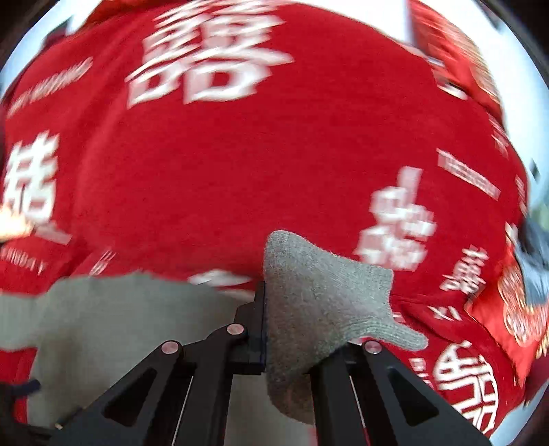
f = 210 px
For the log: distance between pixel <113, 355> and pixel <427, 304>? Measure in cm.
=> 60.8cm.
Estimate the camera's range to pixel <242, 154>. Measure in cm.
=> 26.9cm.
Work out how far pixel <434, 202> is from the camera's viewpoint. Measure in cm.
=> 31.0cm.
